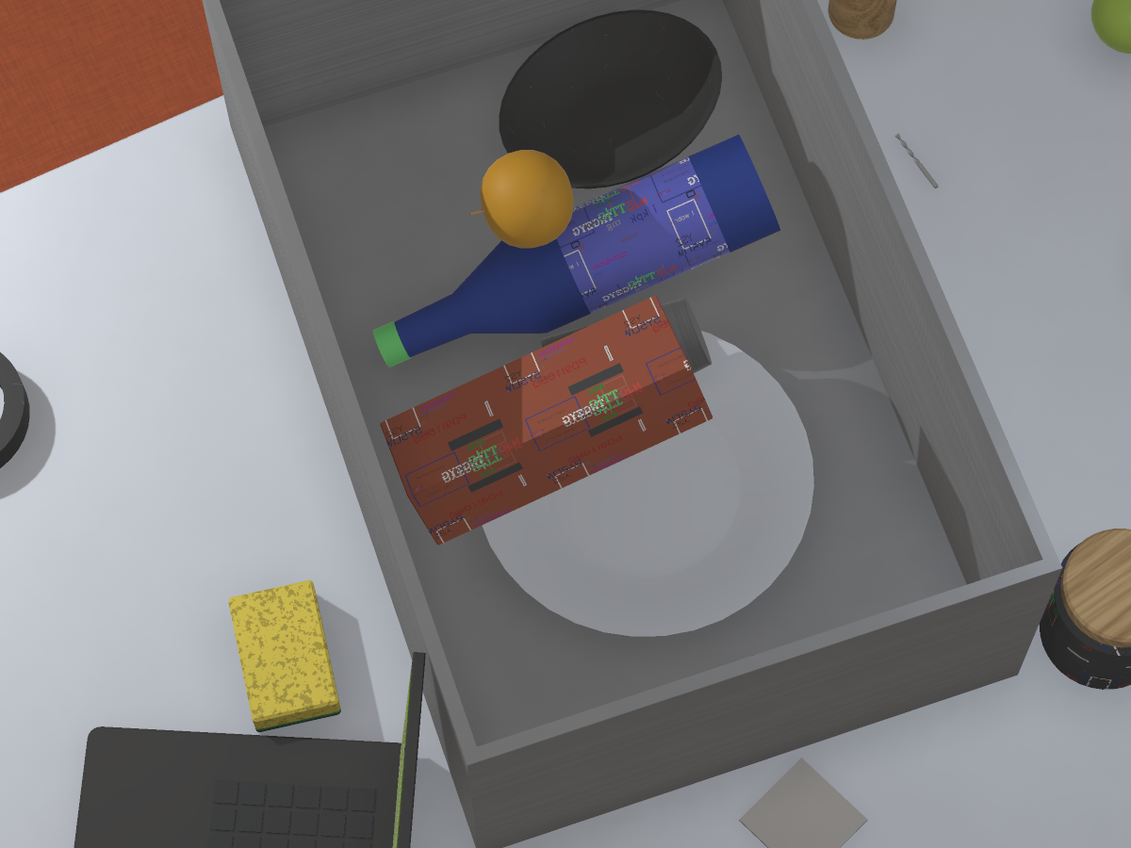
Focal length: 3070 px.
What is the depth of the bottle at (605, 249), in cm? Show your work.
Physical size: about 30.1 cm
Edge pixels: (379, 349), (760, 182)
Size in pixels = sqrt((760 - 379)^2 + (349 - 182)^2) = 416 px
Depth = focal length * physical size / size in pixels = 3070 * 30.1 / 416 = 222.1 cm
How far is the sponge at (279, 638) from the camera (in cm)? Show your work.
Physical size: about 9.7 cm
Edge pixels: (269, 589), (298, 723)
Size in pixels = sqrt((298 - 269)^2 + (723 - 589)^2) = 137 px
Depth = focal length * physical size / size in pixels = 3070 * 9.7 / 137 = 217.4 cm
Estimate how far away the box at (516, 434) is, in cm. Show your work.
Physical size: about 21.0 cm
Edge pixels: (404, 486), (685, 356)
Size in pixels = sqrt((685 - 404)^2 + (486 - 356)^2) = 310 px
Depth = focal length * physical size / size in pixels = 3070 * 21.0 / 310 = 208.0 cm
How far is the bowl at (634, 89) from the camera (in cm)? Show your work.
Physical size: about 17.2 cm
Edge pixels: (502, 140), (719, 58)
Size in pixels = sqrt((719 - 502)^2 + (140 - 58)^2) = 232 px
Depth = focal length * physical size / size in pixels = 3070 * 17.2 / 232 = 227.6 cm
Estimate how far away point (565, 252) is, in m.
2.20
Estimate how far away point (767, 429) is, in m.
2.21
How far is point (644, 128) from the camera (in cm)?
228.0
